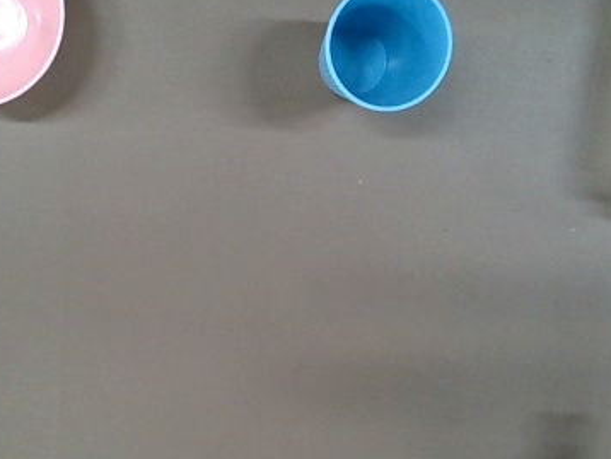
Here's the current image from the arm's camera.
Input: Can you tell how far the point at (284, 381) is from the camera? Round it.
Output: 0.57 m
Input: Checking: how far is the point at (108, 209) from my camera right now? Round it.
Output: 0.53 m
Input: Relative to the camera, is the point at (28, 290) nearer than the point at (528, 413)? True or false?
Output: true
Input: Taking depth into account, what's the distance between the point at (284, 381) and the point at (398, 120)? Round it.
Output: 0.24 m
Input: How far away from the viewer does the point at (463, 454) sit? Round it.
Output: 0.61 m
